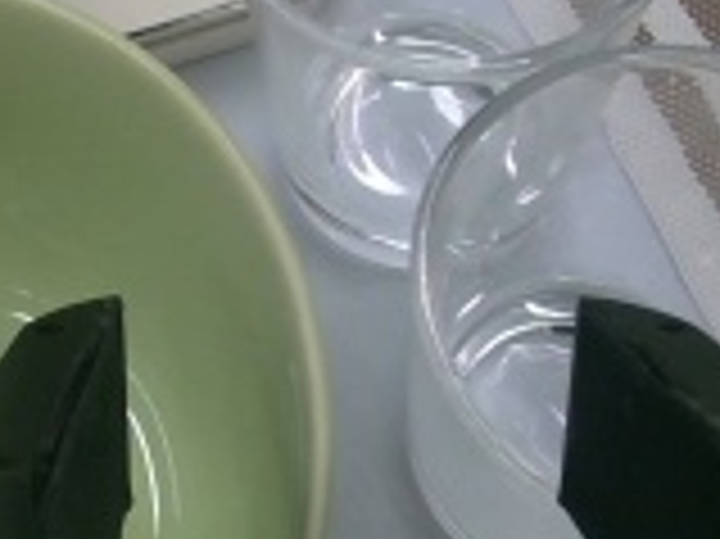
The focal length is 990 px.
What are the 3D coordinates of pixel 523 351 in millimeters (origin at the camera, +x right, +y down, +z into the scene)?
(35, 18, 218)

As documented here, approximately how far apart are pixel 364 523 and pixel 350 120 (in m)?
0.083

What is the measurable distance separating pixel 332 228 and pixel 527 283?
46mm

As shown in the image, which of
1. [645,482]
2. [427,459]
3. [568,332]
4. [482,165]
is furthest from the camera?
[568,332]

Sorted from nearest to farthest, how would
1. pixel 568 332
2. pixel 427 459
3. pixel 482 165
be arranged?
pixel 482 165
pixel 427 459
pixel 568 332

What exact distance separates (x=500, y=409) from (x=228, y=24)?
0.109m

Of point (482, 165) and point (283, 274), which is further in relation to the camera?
point (482, 165)

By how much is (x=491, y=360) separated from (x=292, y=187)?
0.061 m

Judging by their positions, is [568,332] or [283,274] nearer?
[283,274]

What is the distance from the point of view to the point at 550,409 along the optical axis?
21.3cm

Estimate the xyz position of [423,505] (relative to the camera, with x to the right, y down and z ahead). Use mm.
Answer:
(13, 49, 205)

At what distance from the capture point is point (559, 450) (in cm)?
21.0

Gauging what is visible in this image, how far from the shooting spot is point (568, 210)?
23.4 centimetres

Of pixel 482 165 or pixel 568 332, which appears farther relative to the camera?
pixel 568 332

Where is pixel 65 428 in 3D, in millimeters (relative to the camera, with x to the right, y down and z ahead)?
(-23, 13, 76)

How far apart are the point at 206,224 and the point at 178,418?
0.145ft

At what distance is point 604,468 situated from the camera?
96mm

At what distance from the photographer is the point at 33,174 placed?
0.466 feet

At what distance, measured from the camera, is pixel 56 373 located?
0.082m

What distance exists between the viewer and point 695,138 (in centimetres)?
24.1

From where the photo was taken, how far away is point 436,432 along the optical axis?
0.192m

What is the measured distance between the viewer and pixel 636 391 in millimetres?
90
